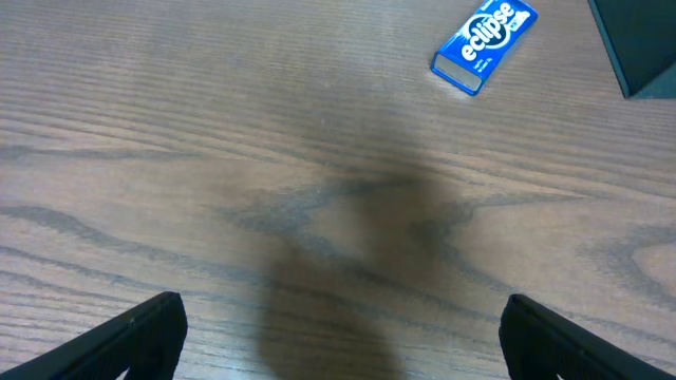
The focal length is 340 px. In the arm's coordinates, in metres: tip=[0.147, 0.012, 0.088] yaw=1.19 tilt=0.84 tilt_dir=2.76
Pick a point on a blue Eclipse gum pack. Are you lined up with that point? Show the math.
Blue Eclipse gum pack: pixel (466, 61)
Where the gripper would land, going straight down: (338, 320)
Gap right in the picture ≈ 0.082 m
Gap up in the picture ≈ 0.160 m
Picture right, in the arm's axes = (cos(yaw), sin(yaw)) = (cos(1.19), sin(1.19)) = (0.372, 0.928)
Picture up, in the arm's axes = (-sin(yaw), cos(yaw)) = (-0.928, 0.372)
Move = gap right · picture right + gap up · picture up = 0.082 · (0.372, 0.928) + 0.160 · (-0.928, 0.372) = (-0.118, 0.136) m
New position = tip + move = (0.147, 0.012) + (-0.118, 0.136) = (0.029, 0.148) m
Distance to move = √((-0.118)² + 0.136²) = 0.180 m
Lined up (within 0.02 m)? 0.180 ≥ 0.02, so no
